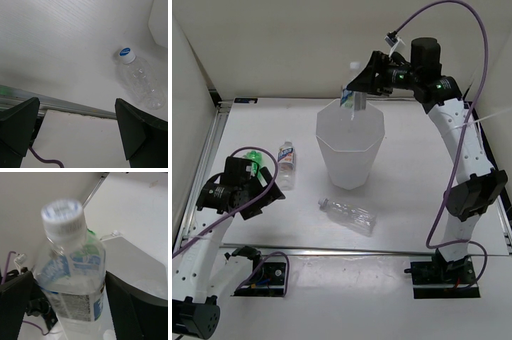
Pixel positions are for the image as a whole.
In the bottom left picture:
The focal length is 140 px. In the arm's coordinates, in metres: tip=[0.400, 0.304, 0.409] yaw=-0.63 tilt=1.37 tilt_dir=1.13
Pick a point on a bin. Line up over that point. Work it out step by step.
Bin: at (144, 270)
Going straight down, the gripper lands at: (157, 301)
Error right in the image ≈ 0.047 m (measured in the arm's xy plane; from this camera angle, the point appears left of the landing spot)
Error up in the image ≈ 0.022 m
Image right, in the arm's axes = (cos(yaw), sin(yaw)) = (cos(-0.63), sin(-0.63)) = (0.808, -0.589)
Image up, in the arm's axes = (-sin(yaw), cos(yaw)) = (0.589, 0.808)
Move = error right × image right + error up × image up = 0.047 × (0.808, -0.589) + 0.022 × (0.589, 0.808) = (0.051, -0.010) m
Target = tip + move = (0.400, 0.304) + (0.051, -0.010) = (0.451, 0.294) m
Length of the move = √(0.051² + (-0.010)²) = 0.052 m
Lined up before the move (within 0.02 m)? 0.052 ≥ 0.02, so no
